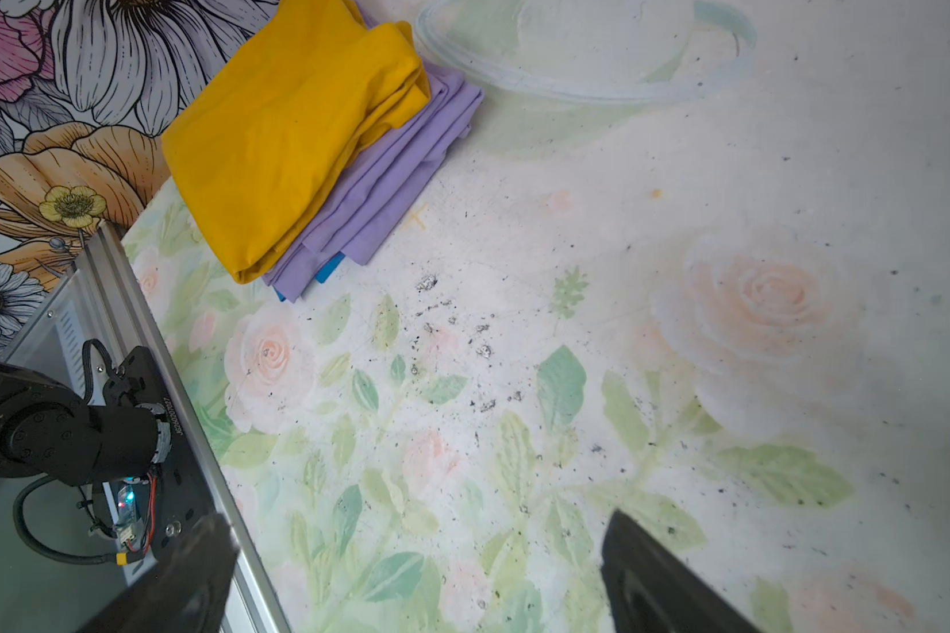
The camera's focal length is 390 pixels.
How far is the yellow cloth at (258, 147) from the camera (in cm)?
29.5
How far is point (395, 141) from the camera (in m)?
0.30
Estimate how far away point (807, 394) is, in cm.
20.6
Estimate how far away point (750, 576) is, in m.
0.20
